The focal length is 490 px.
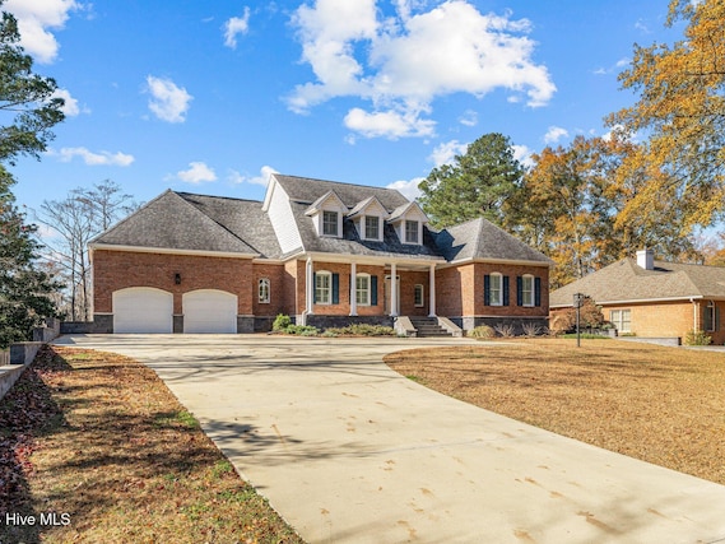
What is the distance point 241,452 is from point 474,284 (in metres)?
22.0

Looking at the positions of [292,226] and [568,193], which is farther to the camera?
[568,193]

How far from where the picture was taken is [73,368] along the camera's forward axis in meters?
9.64

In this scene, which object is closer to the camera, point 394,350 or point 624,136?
point 394,350

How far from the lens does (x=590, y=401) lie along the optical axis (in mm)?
8834

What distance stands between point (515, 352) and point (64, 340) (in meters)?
14.6

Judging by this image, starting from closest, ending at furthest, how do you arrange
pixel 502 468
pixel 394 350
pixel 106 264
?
pixel 502 468
pixel 394 350
pixel 106 264

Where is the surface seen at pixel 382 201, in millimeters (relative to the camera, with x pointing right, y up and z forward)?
(1241, 4279, 30095)

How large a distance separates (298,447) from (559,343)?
17.8m

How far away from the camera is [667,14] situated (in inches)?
645

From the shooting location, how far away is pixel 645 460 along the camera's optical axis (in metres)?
5.88

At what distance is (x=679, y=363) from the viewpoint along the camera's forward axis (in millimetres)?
15061

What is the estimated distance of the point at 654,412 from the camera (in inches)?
326

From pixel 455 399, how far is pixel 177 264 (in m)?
17.7

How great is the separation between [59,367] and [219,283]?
14098mm

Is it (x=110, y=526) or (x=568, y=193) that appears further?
(x=568, y=193)

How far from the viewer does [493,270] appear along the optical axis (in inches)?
1054

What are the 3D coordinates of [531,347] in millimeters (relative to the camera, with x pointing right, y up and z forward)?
(6287, -2790, 18306)

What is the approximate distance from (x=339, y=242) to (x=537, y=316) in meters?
12.1

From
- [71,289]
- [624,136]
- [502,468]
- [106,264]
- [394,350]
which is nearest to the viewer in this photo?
[502,468]

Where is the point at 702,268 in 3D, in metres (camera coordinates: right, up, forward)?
(23.37, 0.26, 33.91)

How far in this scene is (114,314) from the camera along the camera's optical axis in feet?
71.5

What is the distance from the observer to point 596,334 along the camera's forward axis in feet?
93.2
